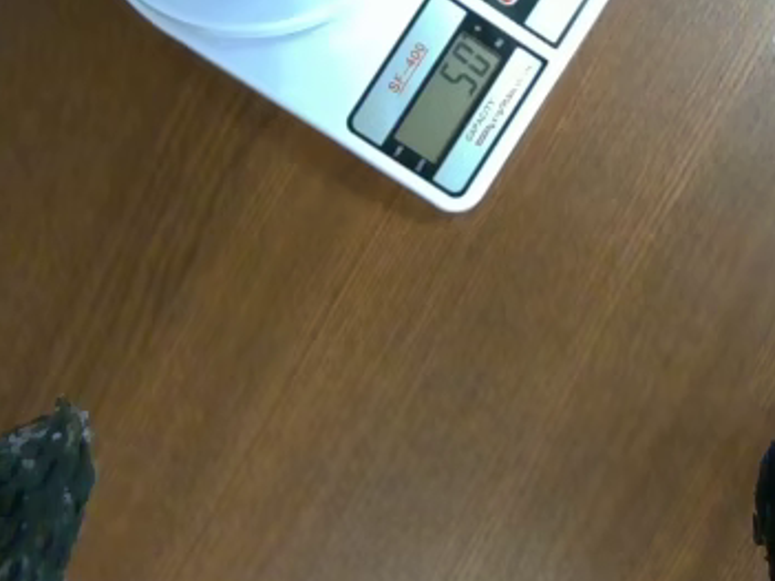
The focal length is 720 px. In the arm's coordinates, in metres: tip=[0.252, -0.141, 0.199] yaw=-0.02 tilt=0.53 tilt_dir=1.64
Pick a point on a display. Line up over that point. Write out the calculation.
Display: at (466, 67)
Spot straight below the gripper: (459, 323)
Gap right in the image ≈ 0.003 m
Gap up in the image ≈ 0.105 m
Image right, in the arm's axes = (cos(yaw), sin(yaw)) = (cos(-0.02), sin(-0.02)) = (1.000, -0.020)
Image up, in the arm's axes = (-sin(yaw), cos(yaw)) = (0.020, 1.000)
Move = gap right * image right + gap up * image up = 0.003 * (1.000, -0.020) + 0.105 * (0.020, 1.000) = (0.005, 0.105) m
Goal = tip + move = (0.252, -0.141) + (0.005, 0.105) = (0.257, -0.036) m
Length of the move = sqrt(0.005^2 + 0.105^2) = 0.105 m
Lined up already (within 0.02 m)? 0.105 >= 0.02, so no
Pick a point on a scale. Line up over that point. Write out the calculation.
Scale: at (402, 34)
Spot straight below the gripper: (459, 323)
Gap right in the image ≈ -0.022 m
Gap up in the image ≈ 0.118 m
Image right, in the arm's axes = (cos(yaw), sin(yaw)) = (cos(-0.02), sin(-0.02)) = (1.000, -0.020)
Image up, in the arm's axes = (-sin(yaw), cos(yaw)) = (0.020, 1.000)
Move = gap right * image right + gap up * image up = -0.022 * (1.000, -0.020) + 0.118 * (0.020, 1.000) = (-0.020, 0.118) m
Goal = tip + move = (0.252, -0.141) + (-0.020, 0.118) = (0.232, -0.023) m
Length of the move = sqrt((-0.020)^2 + 0.118^2) = 0.120 m
Lined up already (within 0.02 m)? 0.120 >= 0.02, so no
